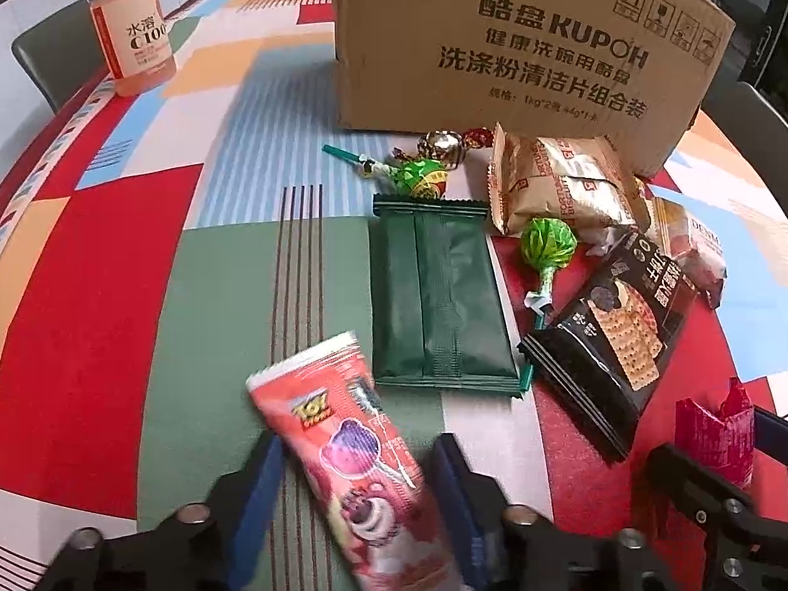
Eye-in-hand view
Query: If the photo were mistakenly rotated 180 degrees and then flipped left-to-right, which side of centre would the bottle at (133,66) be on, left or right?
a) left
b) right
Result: a) left
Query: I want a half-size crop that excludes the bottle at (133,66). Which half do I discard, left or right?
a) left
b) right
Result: a) left
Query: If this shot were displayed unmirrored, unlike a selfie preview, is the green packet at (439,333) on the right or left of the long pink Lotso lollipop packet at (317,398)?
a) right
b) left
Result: a) right
